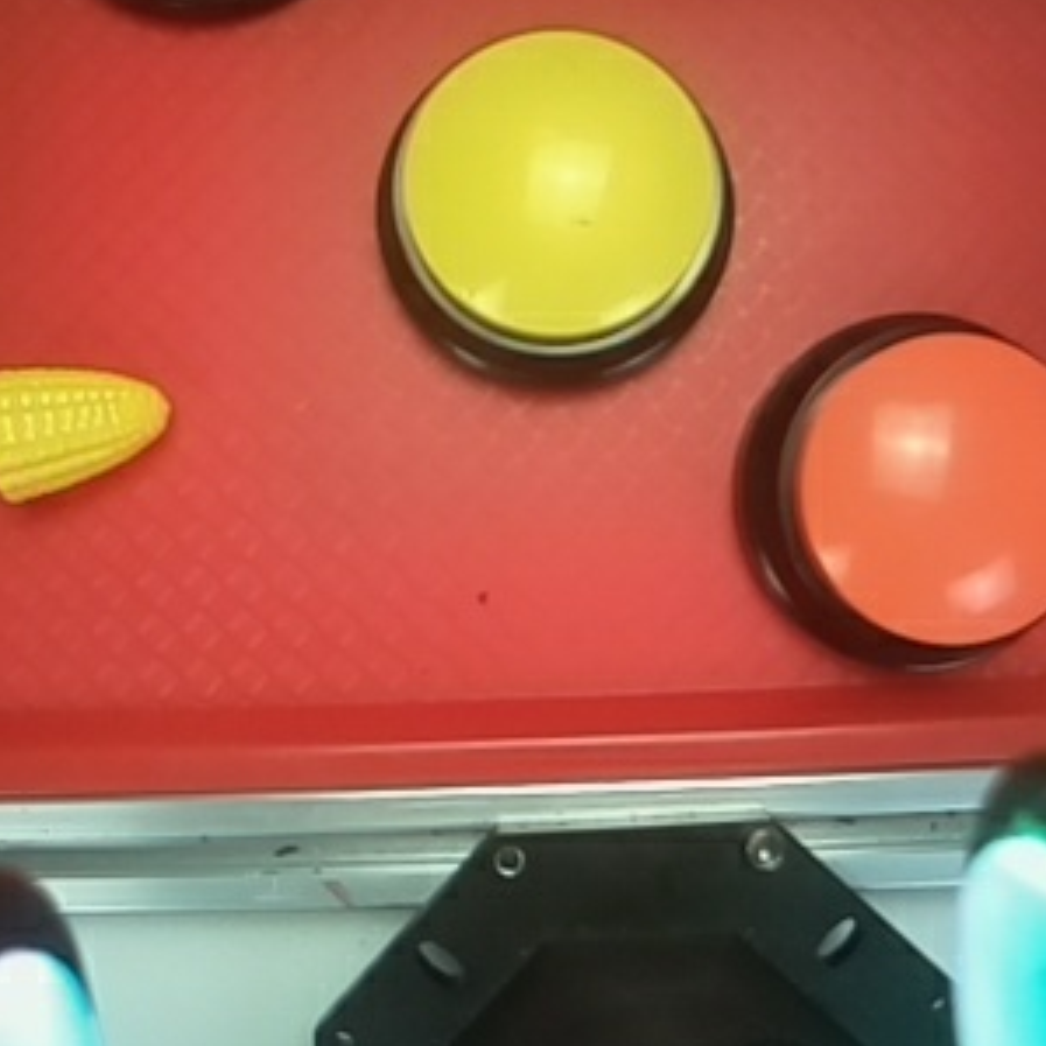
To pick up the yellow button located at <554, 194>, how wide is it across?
80 mm
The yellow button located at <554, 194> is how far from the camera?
257 mm
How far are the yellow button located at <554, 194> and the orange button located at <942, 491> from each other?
110 mm
